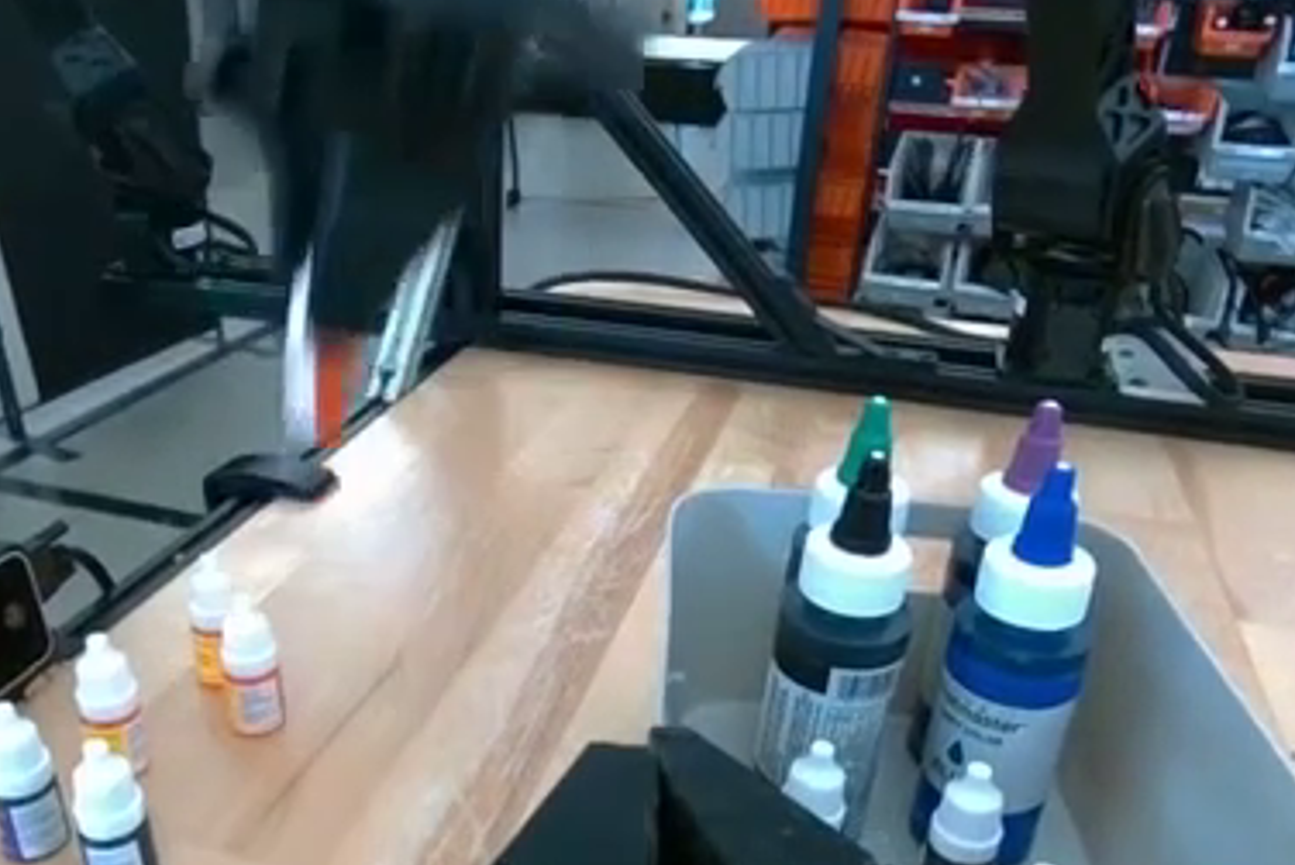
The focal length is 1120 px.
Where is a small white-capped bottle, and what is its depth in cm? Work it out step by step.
Position in the image: (18, 759)
Edge pixels: (0, 703), (40, 856)
Apparent size = √((40 − 0)² + (856 − 703)²) = 158 px
Actual size ≈ 4.6 cm
Depth = focal length × actual size ÷ apparent size = 1120 × 4.6 ÷ 158 = 32.6 cm
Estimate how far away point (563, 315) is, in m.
0.74
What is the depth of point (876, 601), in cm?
28.2
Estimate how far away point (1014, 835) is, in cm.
30.5
